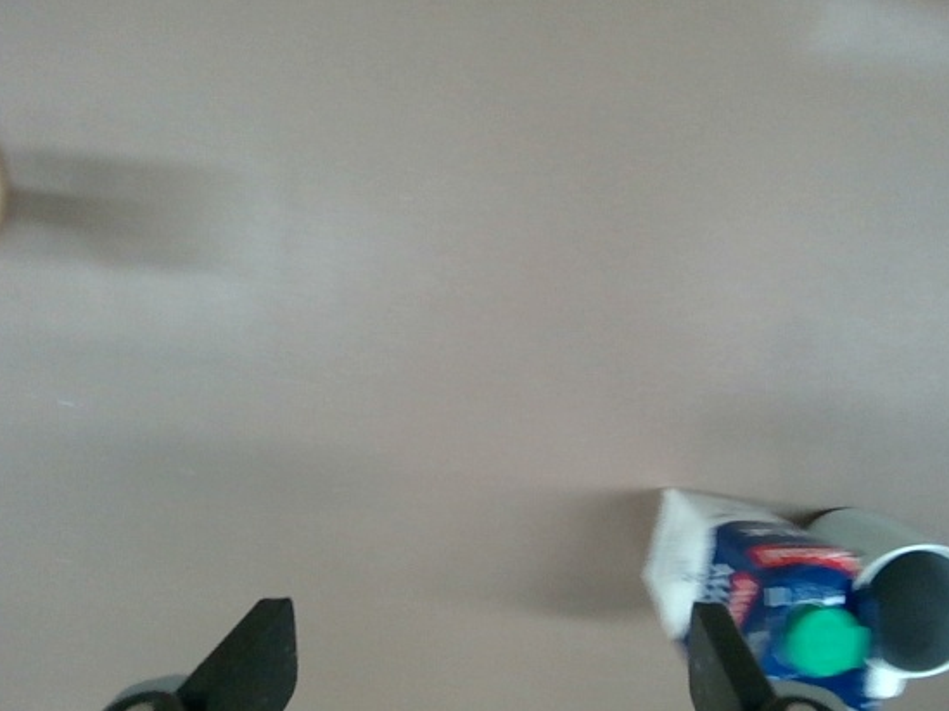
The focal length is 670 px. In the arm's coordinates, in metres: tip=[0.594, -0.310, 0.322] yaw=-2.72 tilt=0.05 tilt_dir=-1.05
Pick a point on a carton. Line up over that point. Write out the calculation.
Carton: at (754, 580)
Where the gripper would land: (523, 454)
Gap right in the picture ~ 0.115 m
Gap up in the picture ~ -0.039 m
Picture right, in the arm's axes = (cos(yaw), sin(yaw)) = (cos(-2.72), sin(-2.72)) = (-0.912, -0.409)
Picture up, in the arm's axes = (-sin(yaw), cos(yaw)) = (0.409, -0.912)
Move = gap right * picture right + gap up * picture up = 0.115 * (-0.912, -0.409) + (-0.039) * (0.409, -0.912) = (-0.121, -0.011) m
New position = tip + move = (0.594, -0.310) + (-0.121, -0.011) = (0.473, -0.321) m
Length of the move = sqrt((-0.121)**2 + (-0.011)**2) = 0.121 m
Lined up to begin with (within 0.02 m)? 0.121 >= 0.02, so no
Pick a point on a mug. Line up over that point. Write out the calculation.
Mug: at (918, 604)
Where the gripper would land: (523, 454)
Gap right in the picture ~ 0.269 m
Gap up in the picture ~ -0.102 m
Picture right, in the arm's axes = (cos(yaw), sin(yaw)) = (cos(-2.72), sin(-2.72)) = (-0.912, -0.409)
Picture up, in the arm's axes = (-sin(yaw), cos(yaw)) = (0.409, -0.912)
Move = gap right * picture right + gap up * picture up = 0.269 * (-0.912, -0.409) + (-0.102) * (0.409, -0.912) = (-0.287, -0.017) m
New position = tip + move = (0.594, -0.310) + (-0.287, -0.017) = (0.307, -0.327) m
Length of the move = sqrt((-0.287)**2 + (-0.017)**2) = 0.288 m
Lined up to begin with (within 0.02 m)? 0.288 >= 0.02, so no
